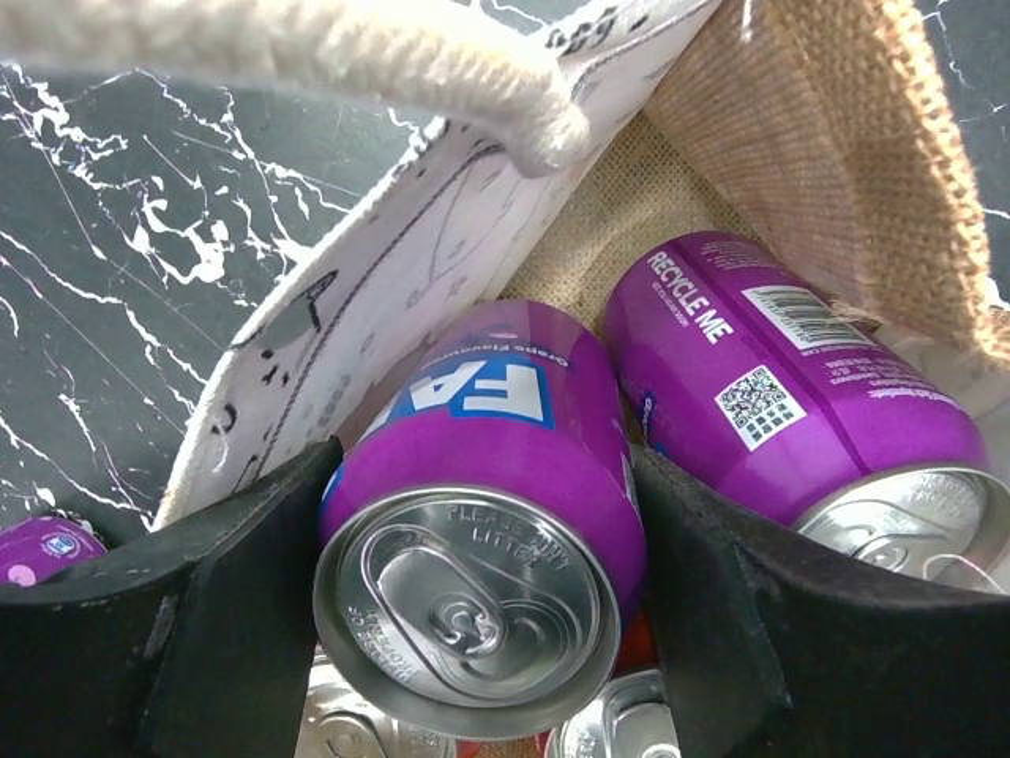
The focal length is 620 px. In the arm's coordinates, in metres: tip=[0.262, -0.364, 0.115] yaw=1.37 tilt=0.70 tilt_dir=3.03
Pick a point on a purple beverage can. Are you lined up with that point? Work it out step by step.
Purple beverage can: at (483, 474)
Spot straight below the gripper: (486, 461)
Gap right in the picture ~ 0.004 m
Gap up in the picture ~ 0.013 m, ignoring height (the point only appears below the landing spot because of the viewpoint)
Picture right, in the arm's axes = (cos(yaw), sin(yaw)) = (cos(1.37), sin(1.37)) = (0.199, 0.980)
Picture up, in the arm's axes = (-sin(yaw), cos(yaw)) = (-0.980, 0.199)
Move = gap right * picture right + gap up * picture up = 0.004 * (0.199, 0.980) + 0.013 * (-0.980, 0.199) = (-0.012, 0.007) m
Goal = tip + move = (0.262, -0.364) + (-0.012, 0.007) = (0.250, -0.357) m
Length of the move = sqrt((-0.012)**2 + 0.007**2) = 0.014 m
Lined up (within 0.02 m)? 0.014 < 0.02, so yes
